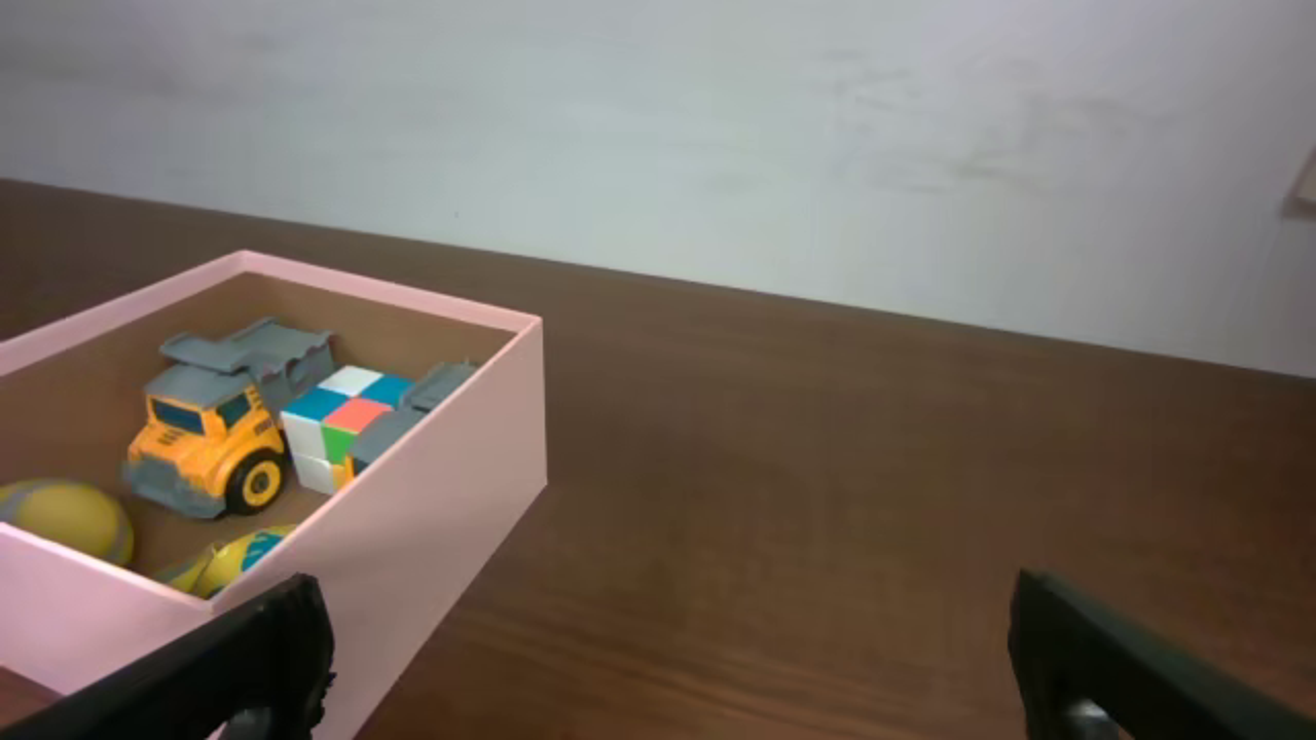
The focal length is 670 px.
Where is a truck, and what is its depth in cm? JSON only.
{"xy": [208, 451], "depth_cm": 31.1}
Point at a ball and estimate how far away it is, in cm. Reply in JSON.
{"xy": [56, 510], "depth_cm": 26.1}
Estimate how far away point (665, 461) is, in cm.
39.8
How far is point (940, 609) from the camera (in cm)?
31.5
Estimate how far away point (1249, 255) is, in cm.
52.0
